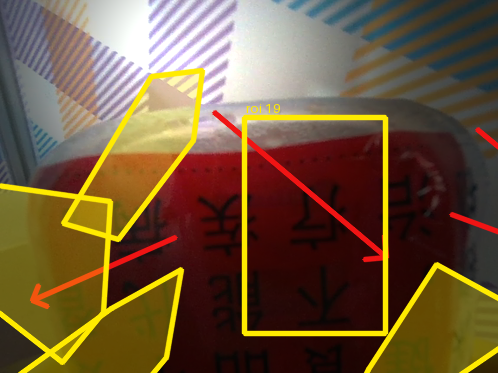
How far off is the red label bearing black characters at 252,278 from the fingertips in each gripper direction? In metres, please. Left 0.005m, then up 0.039m, then back 0.024m.
